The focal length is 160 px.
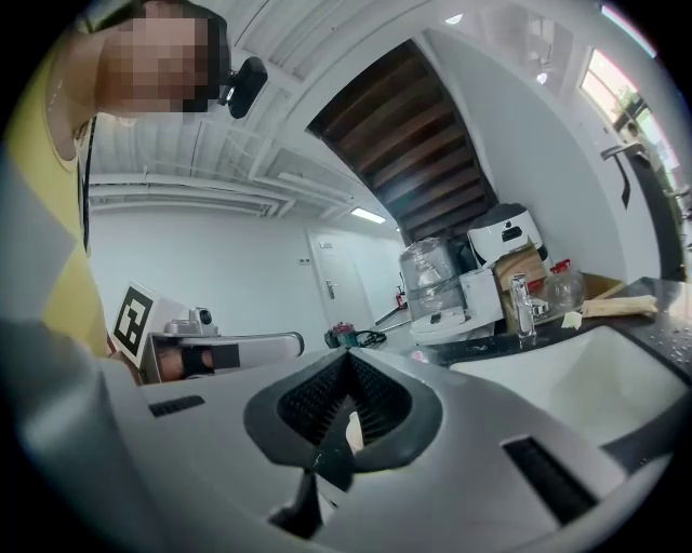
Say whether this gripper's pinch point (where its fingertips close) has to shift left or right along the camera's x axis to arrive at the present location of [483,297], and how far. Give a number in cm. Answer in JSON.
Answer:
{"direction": "right", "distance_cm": 86.7}

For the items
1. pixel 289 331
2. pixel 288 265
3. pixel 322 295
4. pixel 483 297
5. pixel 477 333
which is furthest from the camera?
pixel 322 295

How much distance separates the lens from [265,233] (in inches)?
86.76

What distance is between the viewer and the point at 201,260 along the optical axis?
150.5 centimetres

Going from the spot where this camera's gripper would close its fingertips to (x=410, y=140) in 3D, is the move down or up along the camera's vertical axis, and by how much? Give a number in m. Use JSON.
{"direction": "up", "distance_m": 1.429}

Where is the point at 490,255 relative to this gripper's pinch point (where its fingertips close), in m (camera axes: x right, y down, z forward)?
(1.104, -0.189, 0.926)

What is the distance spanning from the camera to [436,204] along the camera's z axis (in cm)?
198.9

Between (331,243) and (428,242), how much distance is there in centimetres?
204.3

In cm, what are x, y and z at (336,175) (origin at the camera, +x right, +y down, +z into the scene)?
(-18.6, -152.6, 233.5)

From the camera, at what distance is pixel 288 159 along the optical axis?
5.760 feet

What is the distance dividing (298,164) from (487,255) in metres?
2.35

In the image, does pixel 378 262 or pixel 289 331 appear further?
pixel 378 262

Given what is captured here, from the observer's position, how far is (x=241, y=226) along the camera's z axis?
6.442 feet

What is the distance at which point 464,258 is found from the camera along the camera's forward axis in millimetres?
1847

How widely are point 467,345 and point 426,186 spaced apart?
197.9 centimetres

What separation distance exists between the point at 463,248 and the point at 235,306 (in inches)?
113.89

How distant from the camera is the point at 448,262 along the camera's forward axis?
1356 millimetres

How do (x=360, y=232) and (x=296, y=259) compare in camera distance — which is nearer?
(x=296, y=259)

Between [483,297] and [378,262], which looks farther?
[378,262]

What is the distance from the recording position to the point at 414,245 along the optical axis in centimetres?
151.5

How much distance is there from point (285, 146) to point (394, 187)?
133.9 centimetres

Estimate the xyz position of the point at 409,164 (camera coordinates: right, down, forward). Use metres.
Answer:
(0.663, -1.188, 1.543)

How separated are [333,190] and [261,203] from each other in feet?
3.48

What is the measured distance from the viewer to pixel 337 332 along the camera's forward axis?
2207 mm

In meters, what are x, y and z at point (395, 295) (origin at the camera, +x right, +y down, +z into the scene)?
(1.279, 0.619, 4.381)

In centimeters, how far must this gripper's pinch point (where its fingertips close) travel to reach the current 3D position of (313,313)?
243.5

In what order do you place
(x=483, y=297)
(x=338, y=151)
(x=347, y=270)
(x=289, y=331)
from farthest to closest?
(x=347, y=270)
(x=289, y=331)
(x=338, y=151)
(x=483, y=297)
